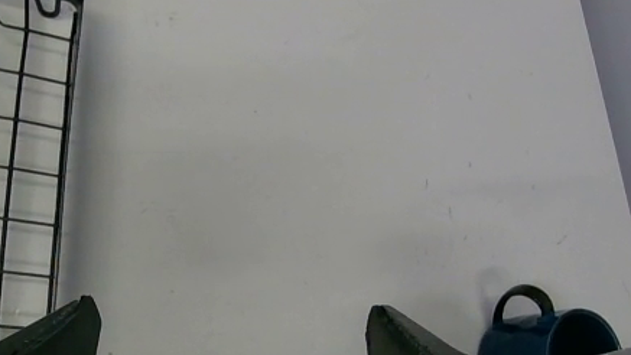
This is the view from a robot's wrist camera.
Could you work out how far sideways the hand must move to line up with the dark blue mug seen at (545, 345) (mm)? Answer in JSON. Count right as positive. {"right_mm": 239}
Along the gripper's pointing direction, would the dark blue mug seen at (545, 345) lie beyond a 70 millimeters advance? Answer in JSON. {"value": true}
